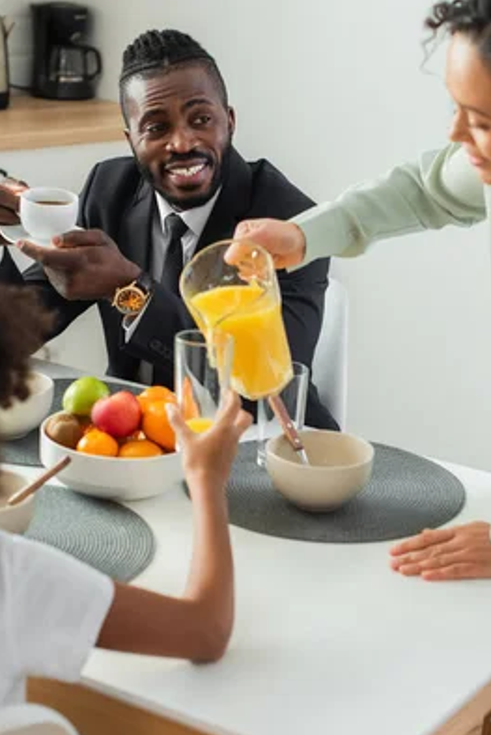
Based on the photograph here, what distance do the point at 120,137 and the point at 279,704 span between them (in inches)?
99.6

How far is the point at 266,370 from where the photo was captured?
1.74 metres

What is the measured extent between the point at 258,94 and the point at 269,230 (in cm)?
175

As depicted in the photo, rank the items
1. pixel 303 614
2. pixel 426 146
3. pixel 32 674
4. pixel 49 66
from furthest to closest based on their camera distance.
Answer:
pixel 49 66
pixel 426 146
pixel 303 614
pixel 32 674

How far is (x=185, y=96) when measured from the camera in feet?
7.75

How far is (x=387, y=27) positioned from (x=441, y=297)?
2.10ft

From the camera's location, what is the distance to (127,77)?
2415 millimetres

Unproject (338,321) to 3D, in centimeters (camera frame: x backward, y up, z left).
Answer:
(-240, 8, -15)

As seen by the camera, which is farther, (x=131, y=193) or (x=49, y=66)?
(x=49, y=66)

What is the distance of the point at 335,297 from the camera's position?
2404 mm

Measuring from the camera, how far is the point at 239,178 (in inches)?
96.4

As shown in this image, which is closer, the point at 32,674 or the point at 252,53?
the point at 32,674

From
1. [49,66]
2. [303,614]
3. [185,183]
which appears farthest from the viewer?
[49,66]

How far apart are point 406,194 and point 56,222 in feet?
1.67

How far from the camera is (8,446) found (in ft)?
6.43

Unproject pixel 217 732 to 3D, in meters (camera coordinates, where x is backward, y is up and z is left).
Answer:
(-1.31, -0.33, 0.03)

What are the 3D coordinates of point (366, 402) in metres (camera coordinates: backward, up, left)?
(-3.63, -0.09, -0.30)

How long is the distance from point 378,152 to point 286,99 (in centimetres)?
31

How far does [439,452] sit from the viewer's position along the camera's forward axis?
11.5 feet

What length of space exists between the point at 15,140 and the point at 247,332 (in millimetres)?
1868

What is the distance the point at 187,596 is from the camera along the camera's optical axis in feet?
4.66

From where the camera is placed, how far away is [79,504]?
1773 mm
